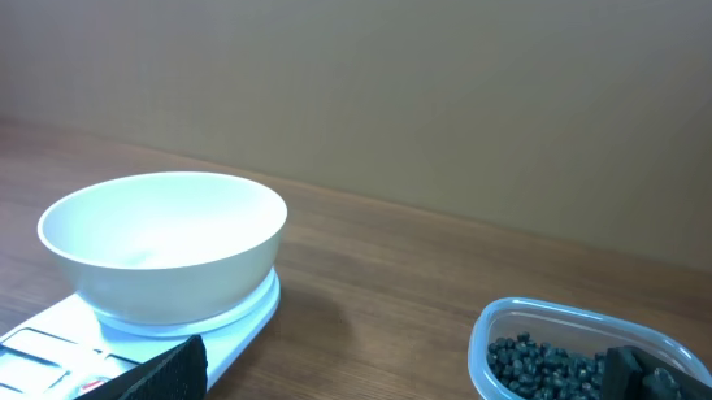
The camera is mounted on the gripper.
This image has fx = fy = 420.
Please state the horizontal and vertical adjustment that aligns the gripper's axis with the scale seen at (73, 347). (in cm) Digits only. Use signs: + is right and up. (-24.1, -14.0)
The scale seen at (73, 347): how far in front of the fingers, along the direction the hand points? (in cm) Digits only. 15.5
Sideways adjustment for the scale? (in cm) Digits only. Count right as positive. -24.1
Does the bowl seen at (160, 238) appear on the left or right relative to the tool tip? left
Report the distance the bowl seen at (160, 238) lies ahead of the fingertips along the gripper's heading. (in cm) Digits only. 26.7
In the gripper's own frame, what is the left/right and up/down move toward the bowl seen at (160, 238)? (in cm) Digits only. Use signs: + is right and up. (-23.3, -11.2)
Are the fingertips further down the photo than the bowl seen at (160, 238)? yes
